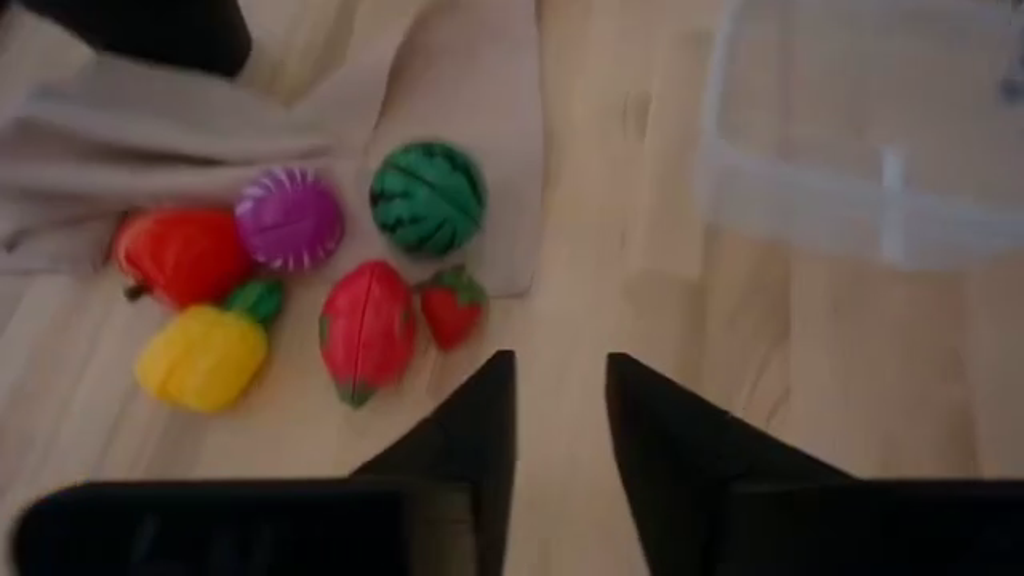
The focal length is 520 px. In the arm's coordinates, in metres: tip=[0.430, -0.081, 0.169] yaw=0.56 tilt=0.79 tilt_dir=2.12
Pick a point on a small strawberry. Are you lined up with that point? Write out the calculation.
Small strawberry: at (452, 308)
Going straight down, the gripper lands at: (536, 474)
Gap right in the picture ≈ -0.042 m
Gap up in the picture ≈ 0.076 m
Picture right, in the arm's axes = (cos(yaw), sin(yaw)) = (cos(0.56), sin(0.56)) = (0.847, 0.531)
Picture up, in the arm's axes = (-sin(yaw), cos(yaw)) = (-0.531, 0.847)
Move = gap right × picture right + gap up × picture up = -0.042 × (0.847, 0.531) + 0.076 × (-0.531, 0.847) = (-0.076, 0.042) m
Goal = tip + move = (0.430, -0.081) + (-0.076, 0.042) = (0.354, -0.039) m
Distance to move = √((-0.076)² + 0.042²) = 0.087 m
Lined up (within 0.02 m)? 0.087 ≥ 0.02, so no
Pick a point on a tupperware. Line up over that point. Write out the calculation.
Tupperware: at (866, 144)
Going straight down, the gripper lands at: (536, 474)
Gap right in the picture ≈ 0.212 m
Gap up in the picture ≈ 0.194 m
Picture right, in the arm's axes = (cos(yaw), sin(yaw)) = (cos(0.56), sin(0.56)) = (0.847, 0.531)
Picture up, in the arm's axes = (-sin(yaw), cos(yaw)) = (-0.531, 0.847)
Move = gap right × picture right + gap up × picture up = 0.212 × (0.847, 0.531) + 0.194 × (-0.531, 0.847) = (0.077, 0.277) m
Goal = tip + move = (0.430, -0.081) + (0.077, 0.277) = (0.507, 0.196) m
Distance to move = √(0.077² + 0.277²) = 0.288 m
Already lined up (within 0.02 m)? 0.288 ≥ 0.02, so no
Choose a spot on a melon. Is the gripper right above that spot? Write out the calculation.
Melon: at (428, 196)
Going straight down, the gripper lands at: (536, 474)
Gap right in the picture ≈ -0.052 m
Gap up in the picture ≈ 0.120 m
Picture right, in the arm's axes = (cos(yaw), sin(yaw)) = (cos(0.56), sin(0.56)) = (0.847, 0.531)
Picture up, in the arm's axes = (-sin(yaw), cos(yaw)) = (-0.531, 0.847)
Move = gap right × picture right + gap up × picture up = -0.052 × (0.847, 0.531) + 0.120 × (-0.531, 0.847) = (-0.108, 0.074) m
Goal = tip + move = (0.430, -0.081) + (-0.108, 0.074) = (0.322, -0.007) m
Distance to move = √((-0.108)² + 0.074²) = 0.131 m
Lined up (within 0.02 m)? 0.131 ≥ 0.02, so no
